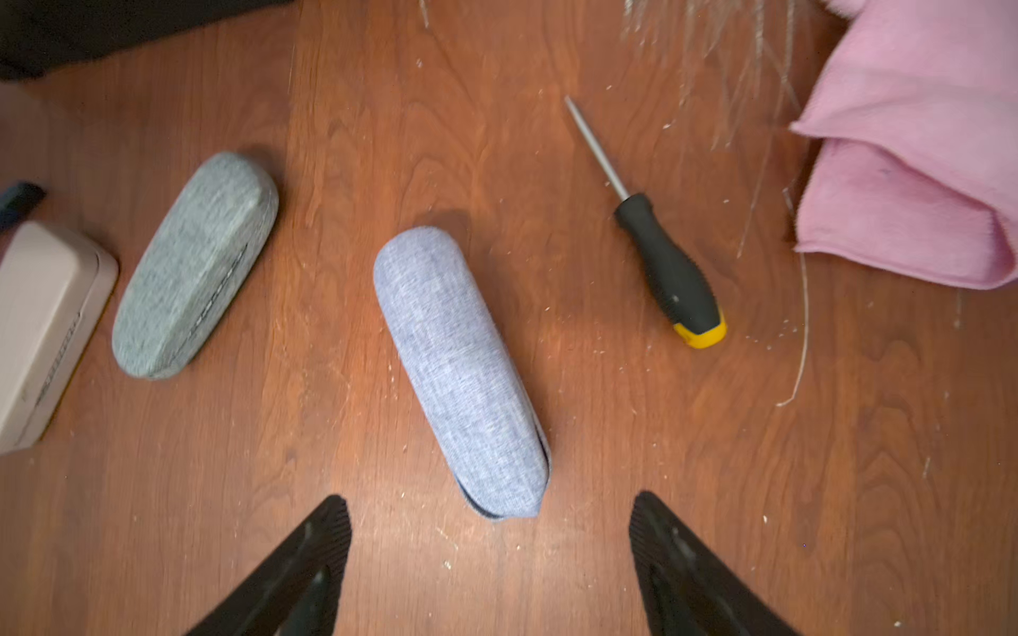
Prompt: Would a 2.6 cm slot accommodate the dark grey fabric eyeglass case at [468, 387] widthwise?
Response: nope

